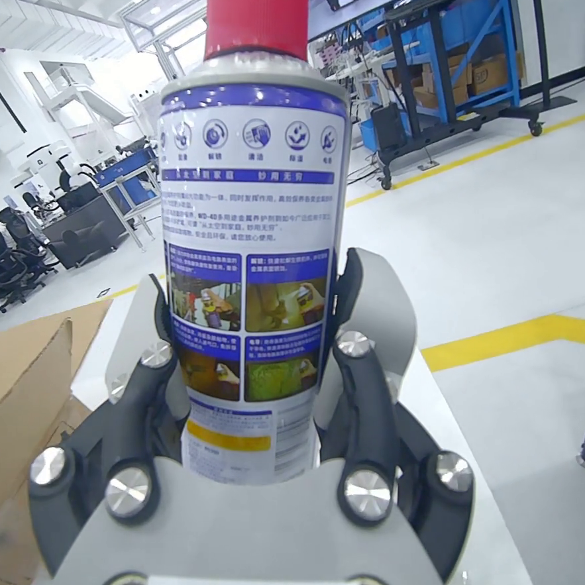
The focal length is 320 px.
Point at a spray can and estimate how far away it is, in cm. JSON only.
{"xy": [248, 256], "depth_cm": 8.6}
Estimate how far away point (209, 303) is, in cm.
9.2
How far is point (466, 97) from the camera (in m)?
2.532
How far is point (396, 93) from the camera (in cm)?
244.2
